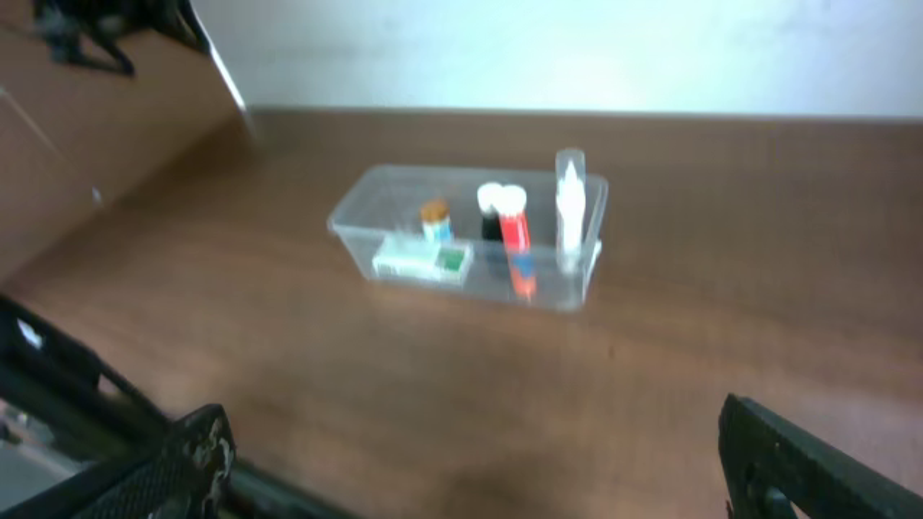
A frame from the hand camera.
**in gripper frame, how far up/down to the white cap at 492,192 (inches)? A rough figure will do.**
3 down

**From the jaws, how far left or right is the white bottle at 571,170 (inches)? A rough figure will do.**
5 to the right

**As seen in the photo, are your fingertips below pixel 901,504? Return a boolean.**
false

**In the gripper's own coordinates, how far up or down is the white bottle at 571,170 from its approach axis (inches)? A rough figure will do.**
2 down

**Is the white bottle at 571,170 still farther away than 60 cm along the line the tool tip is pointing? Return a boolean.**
false

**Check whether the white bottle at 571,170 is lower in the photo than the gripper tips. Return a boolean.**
false

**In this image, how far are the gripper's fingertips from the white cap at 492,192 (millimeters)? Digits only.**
444

